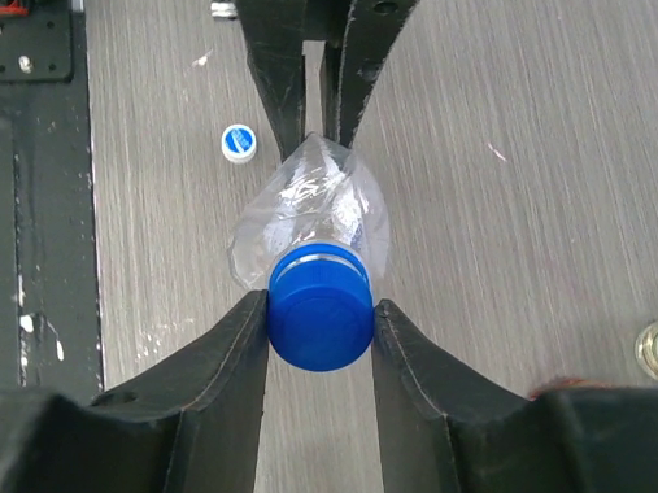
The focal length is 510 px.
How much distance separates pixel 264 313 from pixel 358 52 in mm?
101

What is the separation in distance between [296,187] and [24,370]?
33.0cm

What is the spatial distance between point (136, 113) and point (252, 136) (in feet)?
0.343

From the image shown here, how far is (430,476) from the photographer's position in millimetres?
55

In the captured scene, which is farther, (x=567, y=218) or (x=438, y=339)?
(x=567, y=218)

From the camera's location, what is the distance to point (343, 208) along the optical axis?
18.5 centimetres

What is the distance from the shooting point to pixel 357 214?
0.186m

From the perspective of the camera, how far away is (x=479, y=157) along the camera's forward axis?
489 mm

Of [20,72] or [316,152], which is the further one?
[20,72]

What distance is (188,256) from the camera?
16.98 inches

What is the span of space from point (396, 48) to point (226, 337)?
0.452 metres

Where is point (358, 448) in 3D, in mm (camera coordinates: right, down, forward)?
(25, 170, 428)

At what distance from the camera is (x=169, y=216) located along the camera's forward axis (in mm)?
434

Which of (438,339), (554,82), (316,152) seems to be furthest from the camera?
(554,82)

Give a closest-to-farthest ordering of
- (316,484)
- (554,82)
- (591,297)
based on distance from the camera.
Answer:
(316,484), (591,297), (554,82)

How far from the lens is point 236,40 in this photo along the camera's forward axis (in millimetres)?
470

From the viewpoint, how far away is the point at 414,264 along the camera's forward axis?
0.462 m

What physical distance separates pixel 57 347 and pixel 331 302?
354 mm

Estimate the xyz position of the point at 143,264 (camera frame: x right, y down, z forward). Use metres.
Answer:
(-0.155, 0.015, 0.425)

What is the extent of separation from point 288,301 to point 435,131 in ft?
1.283

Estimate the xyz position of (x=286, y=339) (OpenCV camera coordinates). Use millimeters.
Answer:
(-12, 25, 138)

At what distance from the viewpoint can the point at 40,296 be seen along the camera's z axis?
408 millimetres

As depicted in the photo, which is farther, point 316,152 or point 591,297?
point 591,297
